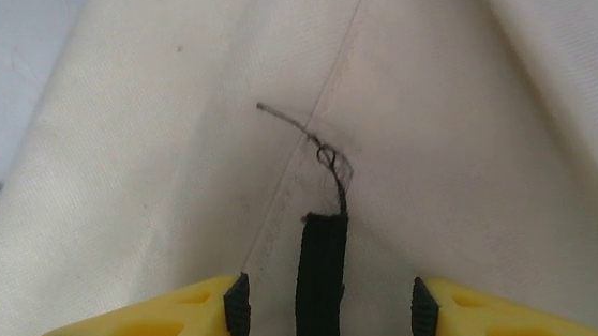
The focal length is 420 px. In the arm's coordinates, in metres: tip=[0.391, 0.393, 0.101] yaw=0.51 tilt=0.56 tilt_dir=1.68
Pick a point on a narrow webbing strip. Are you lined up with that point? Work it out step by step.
Narrow webbing strip: at (322, 275)
Where the gripper would land: (318, 280)
Error right in the picture ≈ 0.002 m
Error up in the picture ≈ 0.001 m
Picture right, in the arm's axes = (cos(yaw), sin(yaw)) = (cos(0.51), sin(0.51)) = (0.873, 0.488)
Picture up, in the arm's axes = (-sin(yaw), cos(yaw)) = (-0.488, 0.873)
Move = error right × picture right + error up × picture up = 0.002 × (0.873, 0.488) + 0.001 × (-0.488, 0.873) = (0.001, 0.002) m
Goal = tip + move = (0.391, 0.393) + (0.001, 0.002) = (0.392, 0.395) m
Length of the move = √(0.001² + 0.002²) = 0.002 m
Lined up (within 0.02 m)? 0.002 < 0.02, so yes
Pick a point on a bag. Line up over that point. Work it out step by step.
Bag: at (499, 104)
Where the gripper would land: (318, 280)
Error right in the picture ≈ 0.046 m
Error up in the picture ≈ 0.046 m
Picture right, in the arm's axes = (cos(yaw), sin(yaw)) = (cos(0.51), sin(0.51)) = (0.873, 0.488)
Picture up, in the arm's axes = (-sin(yaw), cos(yaw)) = (-0.488, 0.873)
Move = error right × picture right + error up × picture up = 0.046 × (0.873, 0.488) + 0.046 × (-0.488, 0.873) = (0.018, 0.063) m
Goal = tip + move = (0.391, 0.393) + (0.018, 0.063) = (0.409, 0.456) m
Length of the move = √(0.018² + 0.063²) = 0.066 m
Lined up before moving (within 0.02 m)? 0.066 ≥ 0.02, so no
